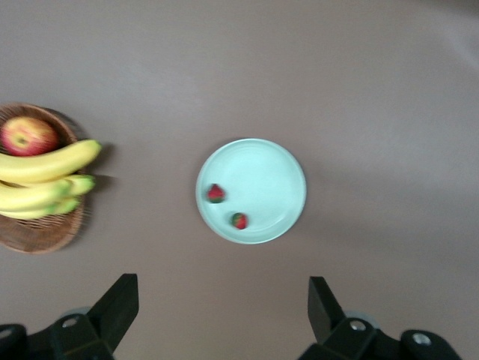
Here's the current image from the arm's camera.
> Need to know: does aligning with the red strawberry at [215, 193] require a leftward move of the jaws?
yep
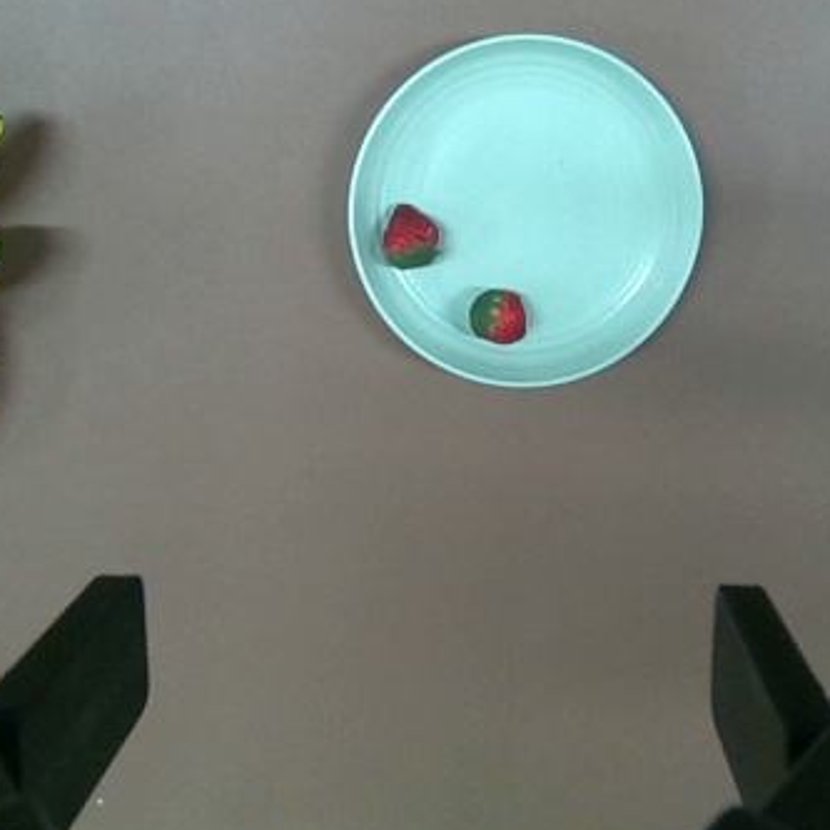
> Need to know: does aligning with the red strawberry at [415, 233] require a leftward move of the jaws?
yep
